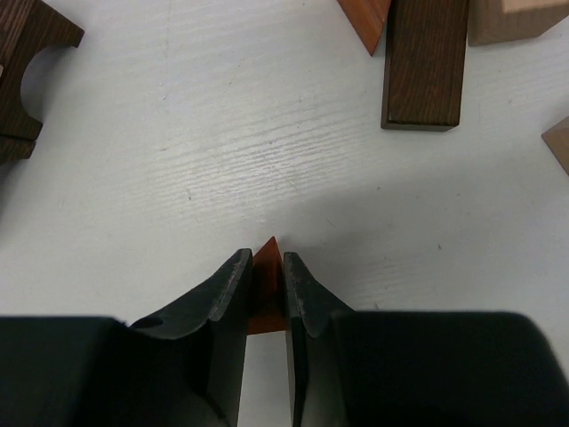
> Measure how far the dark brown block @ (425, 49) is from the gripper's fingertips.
About 0.107 meters.
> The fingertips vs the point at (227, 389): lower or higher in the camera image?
Higher.
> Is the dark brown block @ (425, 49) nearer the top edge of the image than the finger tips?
Yes.
